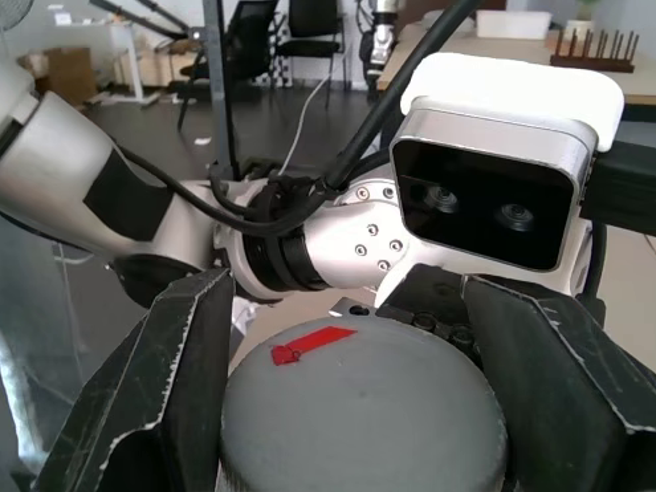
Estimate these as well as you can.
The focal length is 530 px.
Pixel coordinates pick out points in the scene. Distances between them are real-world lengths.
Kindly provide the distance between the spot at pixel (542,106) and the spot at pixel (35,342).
~988 millimeters.
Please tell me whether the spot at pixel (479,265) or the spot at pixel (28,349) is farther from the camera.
The spot at pixel (28,349).
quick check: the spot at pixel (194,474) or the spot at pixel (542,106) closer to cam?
The spot at pixel (194,474).
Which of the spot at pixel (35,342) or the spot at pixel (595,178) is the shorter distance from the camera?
The spot at pixel (595,178).
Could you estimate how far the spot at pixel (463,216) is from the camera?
~135 millimeters.
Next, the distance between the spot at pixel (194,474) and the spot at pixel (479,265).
~115 millimeters.
